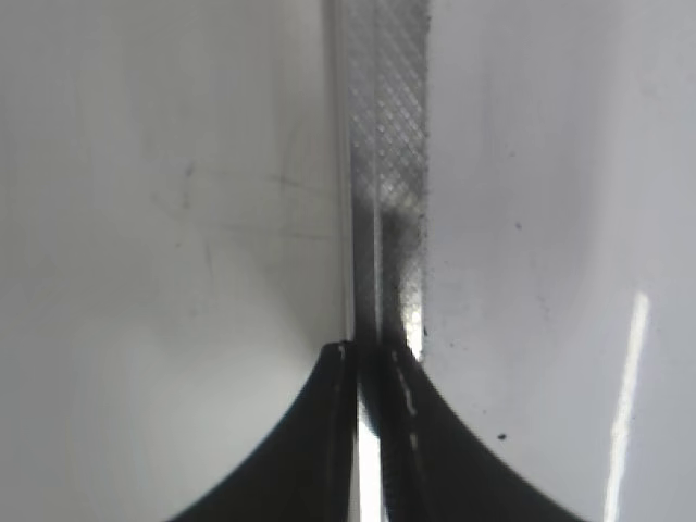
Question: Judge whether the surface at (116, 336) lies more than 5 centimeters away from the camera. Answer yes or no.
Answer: Yes

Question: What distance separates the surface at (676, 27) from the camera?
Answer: Around 10.7 centimeters

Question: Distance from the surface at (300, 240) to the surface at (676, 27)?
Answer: Around 8.6 centimeters

